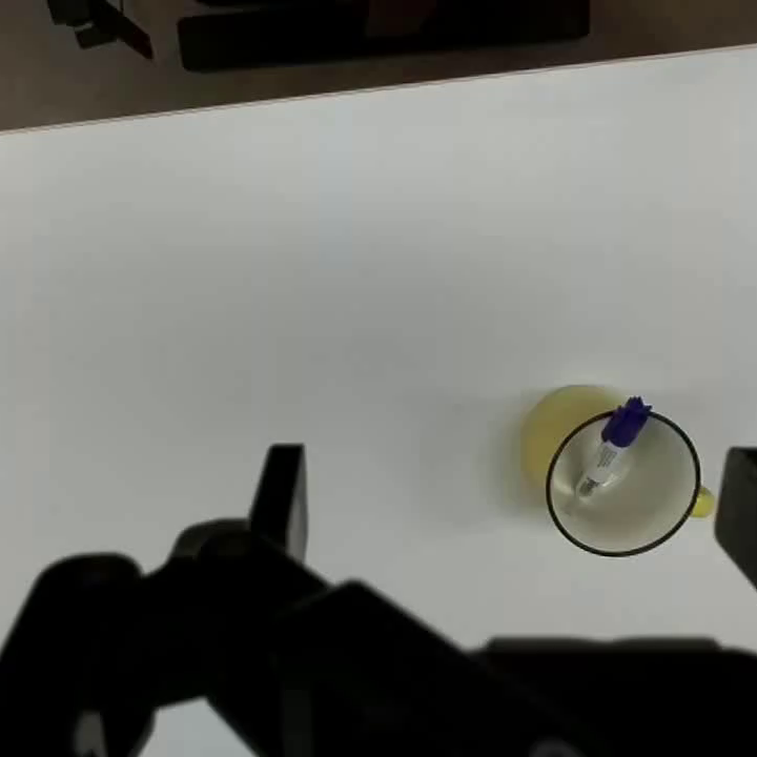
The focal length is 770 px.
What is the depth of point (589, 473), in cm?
52.1
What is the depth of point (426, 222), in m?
0.512
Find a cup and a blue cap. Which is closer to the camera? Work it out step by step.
Cup: pixel (618, 518), depth: about 51.1 cm
Blue cap: pixel (628, 418), depth: about 44.2 cm
Depths: 44.2 < 51.1
Closer to the camera: blue cap
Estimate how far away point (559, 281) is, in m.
0.527
